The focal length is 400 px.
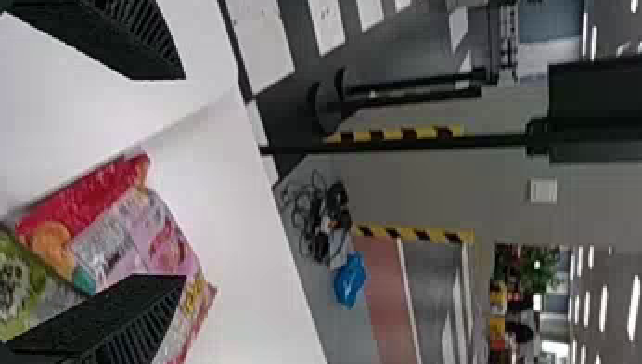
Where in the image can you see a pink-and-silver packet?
(134, 236)

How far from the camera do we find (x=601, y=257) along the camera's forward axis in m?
8.974

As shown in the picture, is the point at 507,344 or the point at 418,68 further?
the point at 507,344

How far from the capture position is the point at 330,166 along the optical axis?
8.171ft

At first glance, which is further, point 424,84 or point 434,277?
point 434,277

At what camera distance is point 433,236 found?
8.012 ft

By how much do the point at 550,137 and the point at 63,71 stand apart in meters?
1.230

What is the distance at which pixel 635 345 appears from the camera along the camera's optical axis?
6.546m

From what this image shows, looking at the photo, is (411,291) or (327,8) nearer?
(327,8)

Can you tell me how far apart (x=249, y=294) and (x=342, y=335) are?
7.195ft

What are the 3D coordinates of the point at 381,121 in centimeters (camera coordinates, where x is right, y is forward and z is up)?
(37.5, 250.2, 37.6)

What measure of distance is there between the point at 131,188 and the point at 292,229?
170.4cm

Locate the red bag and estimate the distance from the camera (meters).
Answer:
(88, 195), 0.387 meters

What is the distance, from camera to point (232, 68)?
1.830 ft

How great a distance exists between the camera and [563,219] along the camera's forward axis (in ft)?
6.713

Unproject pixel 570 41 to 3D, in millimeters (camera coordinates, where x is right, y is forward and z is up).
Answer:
(7823, 12372, 4399)

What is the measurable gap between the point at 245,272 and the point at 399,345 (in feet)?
11.767

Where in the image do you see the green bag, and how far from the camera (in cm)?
(13,282), 33.2 cm

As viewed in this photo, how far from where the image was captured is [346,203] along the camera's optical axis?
2.512 m

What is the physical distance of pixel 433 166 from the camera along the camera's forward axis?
7.339 ft
